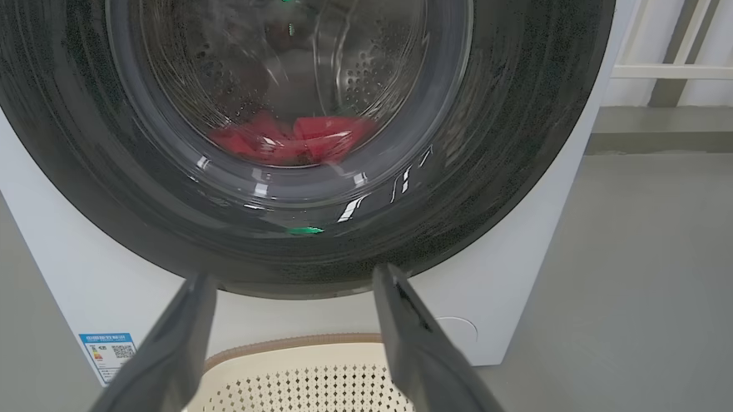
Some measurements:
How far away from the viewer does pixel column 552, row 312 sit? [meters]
Around 0.710 m
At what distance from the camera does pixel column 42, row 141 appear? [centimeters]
Around 28.3 cm
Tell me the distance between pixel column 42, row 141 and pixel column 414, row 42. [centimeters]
Around 32.2 cm
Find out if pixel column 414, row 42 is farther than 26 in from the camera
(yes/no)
No
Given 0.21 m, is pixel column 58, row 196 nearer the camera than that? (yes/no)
No
